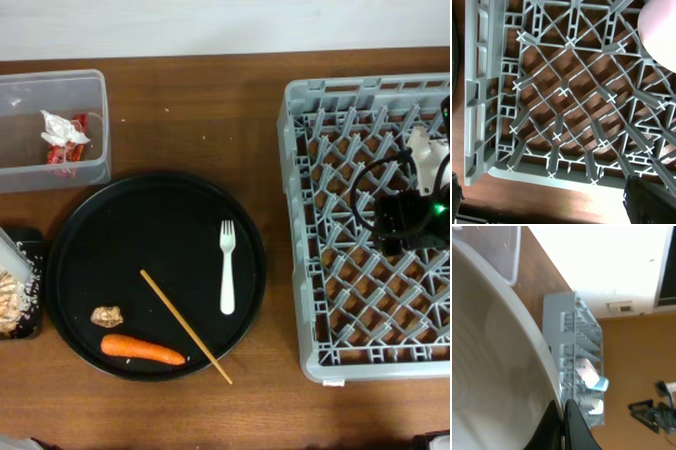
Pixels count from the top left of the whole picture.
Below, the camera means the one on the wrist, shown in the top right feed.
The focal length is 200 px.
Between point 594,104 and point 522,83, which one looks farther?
point 594,104

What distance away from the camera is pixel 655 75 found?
0.302 meters

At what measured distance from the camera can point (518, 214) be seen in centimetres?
38.3

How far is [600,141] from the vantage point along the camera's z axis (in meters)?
0.242

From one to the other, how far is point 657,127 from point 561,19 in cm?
20.9

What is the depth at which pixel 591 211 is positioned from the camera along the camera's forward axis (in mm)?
377

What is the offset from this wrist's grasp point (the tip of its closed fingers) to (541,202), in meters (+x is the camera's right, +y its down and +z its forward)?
(-0.033, 0.133, 0.280)

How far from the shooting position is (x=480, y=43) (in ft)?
0.748

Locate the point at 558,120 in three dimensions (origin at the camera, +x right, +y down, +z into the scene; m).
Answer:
(-0.009, 0.012, 0.295)

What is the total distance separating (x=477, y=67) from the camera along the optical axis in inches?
9.46

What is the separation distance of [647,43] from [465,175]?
10.54 inches

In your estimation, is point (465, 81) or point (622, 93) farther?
point (622, 93)

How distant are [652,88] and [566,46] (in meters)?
0.139

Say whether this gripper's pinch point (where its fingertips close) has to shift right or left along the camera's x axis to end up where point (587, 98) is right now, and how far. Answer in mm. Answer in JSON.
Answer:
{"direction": "right", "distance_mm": 46}

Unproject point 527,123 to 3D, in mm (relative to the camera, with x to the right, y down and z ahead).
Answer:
(-62, 19, 335)

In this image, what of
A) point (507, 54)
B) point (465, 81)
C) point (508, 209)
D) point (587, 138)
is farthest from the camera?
point (508, 209)

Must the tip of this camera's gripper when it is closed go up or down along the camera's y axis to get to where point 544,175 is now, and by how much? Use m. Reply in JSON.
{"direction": "down", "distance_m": 0.069}

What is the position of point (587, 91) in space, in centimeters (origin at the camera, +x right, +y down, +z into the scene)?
(3.5, -3.1, 31.8)

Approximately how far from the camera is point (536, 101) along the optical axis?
32.2 cm

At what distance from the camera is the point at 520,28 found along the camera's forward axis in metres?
0.283

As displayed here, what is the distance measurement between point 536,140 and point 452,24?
22.5 cm

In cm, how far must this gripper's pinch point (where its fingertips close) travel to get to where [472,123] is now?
17.4

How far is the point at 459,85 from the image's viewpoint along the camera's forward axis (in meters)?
0.318

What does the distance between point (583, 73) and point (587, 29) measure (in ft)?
0.201

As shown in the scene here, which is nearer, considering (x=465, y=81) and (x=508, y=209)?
(x=465, y=81)

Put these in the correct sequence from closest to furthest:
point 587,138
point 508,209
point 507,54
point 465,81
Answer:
point 465,81
point 507,54
point 587,138
point 508,209

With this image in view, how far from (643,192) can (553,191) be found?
0.311 m
